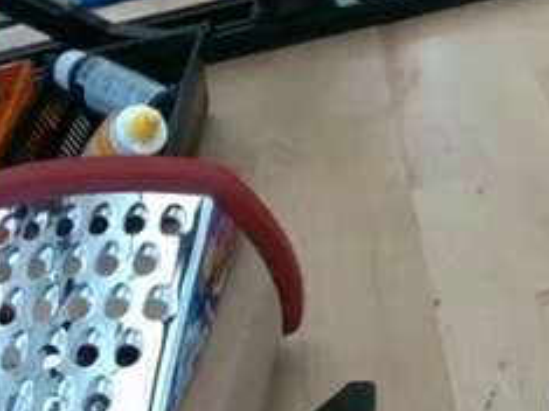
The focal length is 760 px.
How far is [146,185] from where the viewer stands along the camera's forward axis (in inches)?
11.38

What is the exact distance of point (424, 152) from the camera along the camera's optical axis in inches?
18.18

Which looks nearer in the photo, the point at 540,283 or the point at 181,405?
the point at 181,405

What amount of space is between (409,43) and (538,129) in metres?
0.162

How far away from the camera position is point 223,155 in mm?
523

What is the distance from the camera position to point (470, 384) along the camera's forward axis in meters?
0.320

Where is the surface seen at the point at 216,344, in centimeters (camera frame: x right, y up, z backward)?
(-2.0, -5.0, -27.2)

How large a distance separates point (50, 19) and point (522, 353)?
0.449 m

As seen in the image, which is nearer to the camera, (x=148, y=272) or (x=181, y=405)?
(x=181, y=405)

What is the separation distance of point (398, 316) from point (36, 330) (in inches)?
6.86

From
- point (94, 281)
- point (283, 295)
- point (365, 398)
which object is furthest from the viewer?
point (283, 295)

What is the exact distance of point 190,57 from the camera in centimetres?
55.1

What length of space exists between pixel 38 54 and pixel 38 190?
1.289 feet

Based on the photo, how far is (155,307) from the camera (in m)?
0.260

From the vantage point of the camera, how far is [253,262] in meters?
0.304

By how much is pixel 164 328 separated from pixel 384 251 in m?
0.177

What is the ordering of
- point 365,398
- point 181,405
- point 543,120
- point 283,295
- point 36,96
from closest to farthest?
point 365,398
point 181,405
point 283,295
point 543,120
point 36,96

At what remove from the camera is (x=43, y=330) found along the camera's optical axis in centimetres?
25.9

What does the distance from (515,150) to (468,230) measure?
7.2cm

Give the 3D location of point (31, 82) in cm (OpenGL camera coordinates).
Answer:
(-16.2, 8.1, -55.2)

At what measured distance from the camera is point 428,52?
1.824ft

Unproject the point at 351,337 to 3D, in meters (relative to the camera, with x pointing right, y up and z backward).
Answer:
(0.038, -0.065, -0.363)

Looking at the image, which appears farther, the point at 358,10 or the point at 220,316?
the point at 358,10
